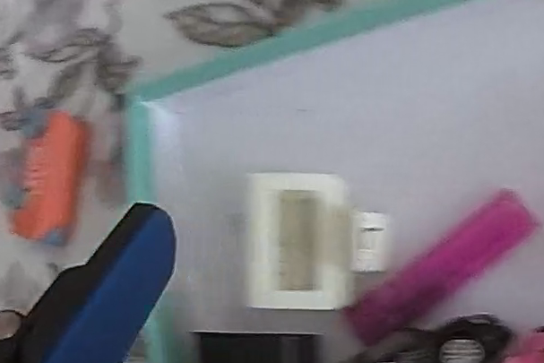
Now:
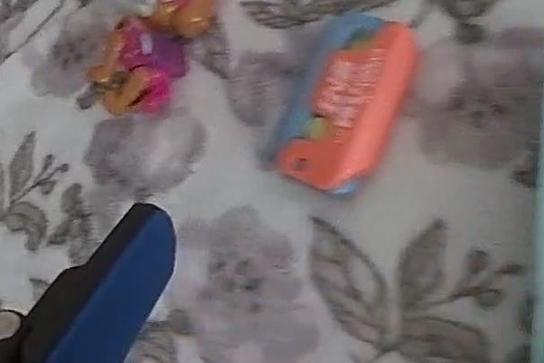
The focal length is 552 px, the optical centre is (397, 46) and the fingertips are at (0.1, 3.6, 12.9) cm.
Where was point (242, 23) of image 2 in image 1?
out of view
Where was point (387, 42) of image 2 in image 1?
[53, 127]
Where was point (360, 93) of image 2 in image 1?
[44, 168]
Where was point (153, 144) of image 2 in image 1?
out of view
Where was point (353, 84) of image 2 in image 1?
[39, 163]
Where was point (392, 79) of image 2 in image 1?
[60, 153]
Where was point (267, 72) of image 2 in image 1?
[13, 164]
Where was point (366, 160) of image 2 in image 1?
[58, 215]
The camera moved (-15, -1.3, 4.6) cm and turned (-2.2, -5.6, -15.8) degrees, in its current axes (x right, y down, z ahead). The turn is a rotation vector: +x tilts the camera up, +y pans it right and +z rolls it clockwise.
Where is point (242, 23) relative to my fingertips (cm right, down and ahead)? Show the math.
Same point in image 1: out of view, so can't triangulate
Depth by eye: about 24.9 cm
Right of the camera: about -7.2 cm
Down from the camera: about -1.1 cm
Offset = (right, down, depth) - fingertips = (-7.2, -1.1, 24.9) - (0.1, 3.6, 12.9) = (-7.3, -4.7, 12.0) cm
Between the fingers? no
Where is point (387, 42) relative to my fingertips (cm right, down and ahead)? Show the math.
Same point in image 1: (53, 127)
Lens distortion: too large to triangulate
Depth by eye: about 20.9 cm
Right of the camera = (x - centre x) * depth / focal length = (387 - 397) * 20.9 / 552 = -0.4 cm
Down from the camera = (y - centre y) * depth / focal length = (42 - 46) * 20.9 / 552 = -0.2 cm
Offset = (right, down, depth) - fingertips = (-0.4, -0.2, 20.9) - (0.1, 3.6, 12.9) = (-0.5, -3.8, 8.0) cm
Between the fingers? no
